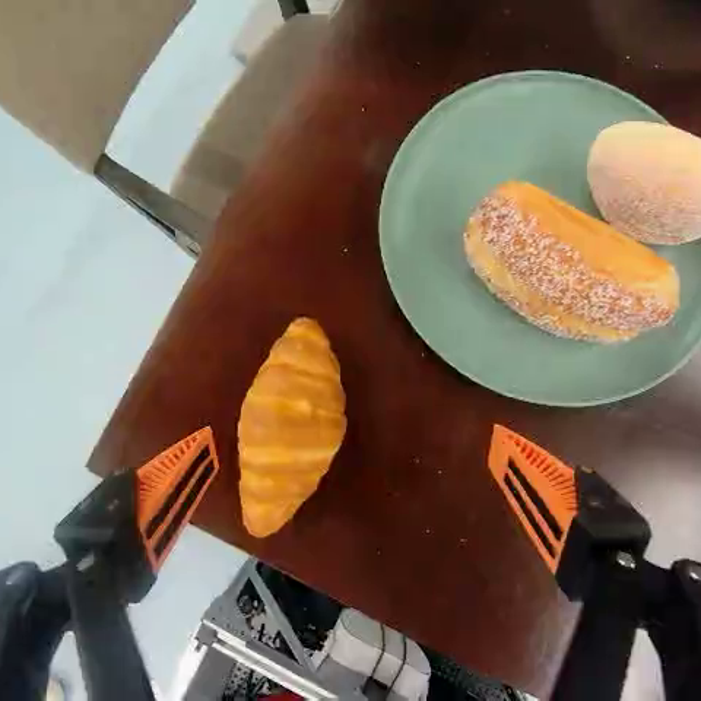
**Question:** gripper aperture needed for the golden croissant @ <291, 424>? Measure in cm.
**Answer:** Just about 6.8 centimeters.

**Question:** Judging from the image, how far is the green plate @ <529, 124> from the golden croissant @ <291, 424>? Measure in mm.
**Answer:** ~293 millimeters

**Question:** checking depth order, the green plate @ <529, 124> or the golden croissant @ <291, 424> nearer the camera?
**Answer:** The golden croissant, by the look of it.

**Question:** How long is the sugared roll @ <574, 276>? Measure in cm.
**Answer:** It's 13.3 centimeters long.

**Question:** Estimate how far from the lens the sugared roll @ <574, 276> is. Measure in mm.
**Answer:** About 204 millimeters.

